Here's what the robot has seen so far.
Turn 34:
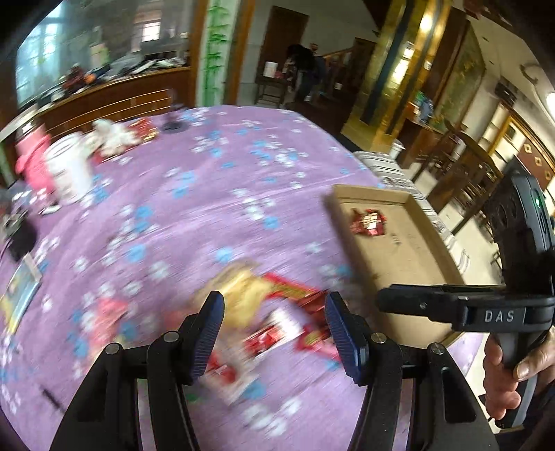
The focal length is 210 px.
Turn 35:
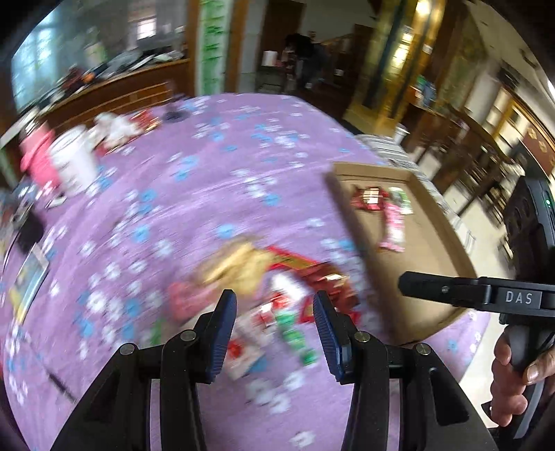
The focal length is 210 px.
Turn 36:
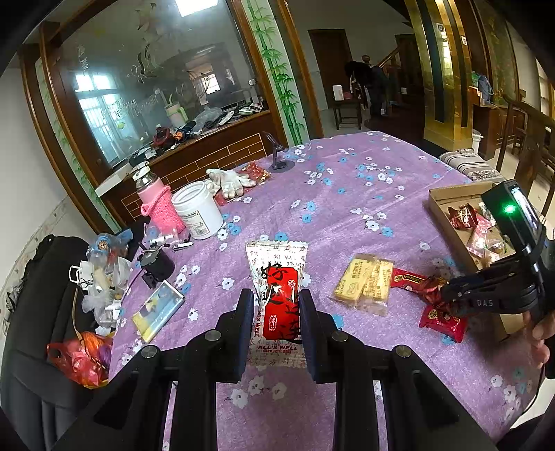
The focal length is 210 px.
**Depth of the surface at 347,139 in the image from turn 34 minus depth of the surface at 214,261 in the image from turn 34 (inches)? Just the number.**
71.8

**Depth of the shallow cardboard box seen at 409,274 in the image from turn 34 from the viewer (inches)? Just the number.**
11.6

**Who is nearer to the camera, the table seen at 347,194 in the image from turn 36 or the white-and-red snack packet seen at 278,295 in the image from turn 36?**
white-and-red snack packet

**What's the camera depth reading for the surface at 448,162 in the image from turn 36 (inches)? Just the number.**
27.4

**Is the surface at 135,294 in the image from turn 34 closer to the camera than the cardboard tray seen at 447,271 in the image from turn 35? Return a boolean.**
true

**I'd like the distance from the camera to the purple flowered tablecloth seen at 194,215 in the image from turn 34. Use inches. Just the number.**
11.3

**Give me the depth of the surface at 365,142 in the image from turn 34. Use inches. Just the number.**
74.8

